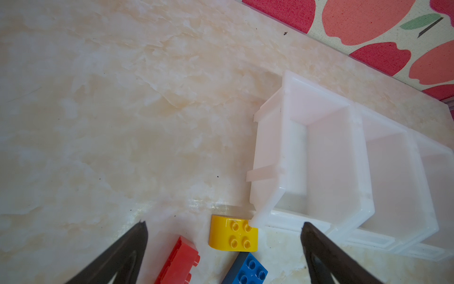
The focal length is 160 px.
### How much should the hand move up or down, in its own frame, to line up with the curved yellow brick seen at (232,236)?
3.5 inches down.

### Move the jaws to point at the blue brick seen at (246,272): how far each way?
1.1 inches right, 4.7 inches down.

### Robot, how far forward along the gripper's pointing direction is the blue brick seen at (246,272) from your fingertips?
Around 1.4 inches.

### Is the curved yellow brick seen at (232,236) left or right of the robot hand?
Right.

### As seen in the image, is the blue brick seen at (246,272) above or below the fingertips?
Below.

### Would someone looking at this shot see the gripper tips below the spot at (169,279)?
No.

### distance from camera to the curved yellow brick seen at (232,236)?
Around 7.3 inches.

